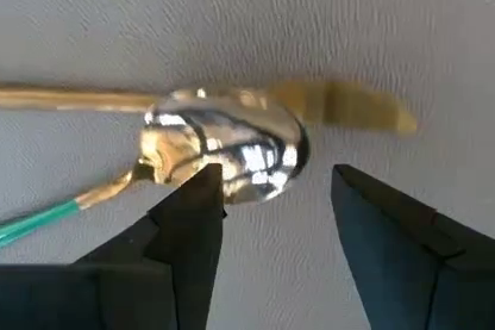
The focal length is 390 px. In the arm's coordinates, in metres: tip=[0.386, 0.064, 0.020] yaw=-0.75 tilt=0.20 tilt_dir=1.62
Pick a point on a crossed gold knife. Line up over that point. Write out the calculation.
Crossed gold knife: at (10, 99)
Going straight down, the gripper lands at: (287, 157)
Offset right in the image ≈ -0.108 m
Offset up in the image ≈ 0.015 m
Image right, in the arm's axes = (cos(yaw), sin(yaw)) = (cos(-0.75), sin(-0.75)) = (0.732, -0.682)
Image up, in the arm's axes = (-sin(yaw), cos(yaw)) = (0.682, 0.732)
Move = offset right * image right + offset up * image up = -0.108 * (0.732, -0.682) + 0.015 * (0.682, 0.732) = (-0.069, 0.085) m
New position = tip + move = (0.386, 0.064) + (-0.069, 0.085) = (0.317, 0.149) m
Length of the move = sqrt((-0.069)^2 + 0.085^2) = 0.109 m
Already lined up (within 0.02 m)? 0.109 >= 0.02, so no
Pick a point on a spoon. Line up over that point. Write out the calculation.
Spoon: at (224, 151)
Going straight down, the gripper lands at: (287, 157)
Offset right in the image ≈ -0.021 m
Offset up in the image ≈ 0.001 m
Image right, in the arm's axes = (cos(yaw), sin(yaw)) = (cos(-0.75), sin(-0.75)) = (0.732, -0.682)
Image up, in the arm's axes = (-sin(yaw), cos(yaw)) = (0.682, 0.732)
Move = offset right * image right + offset up * image up = -0.021 * (0.732, -0.682) + 0.001 * (0.682, 0.732) = (-0.015, 0.015) m
New position = tip + move = (0.386, 0.064) + (-0.015, 0.015) = (0.371, 0.079) m
Length of the move = sqrt((-0.015)^2 + 0.015^2) = 0.021 m
Already lined up (within 0.02 m)? 0.021 >= 0.02, so no
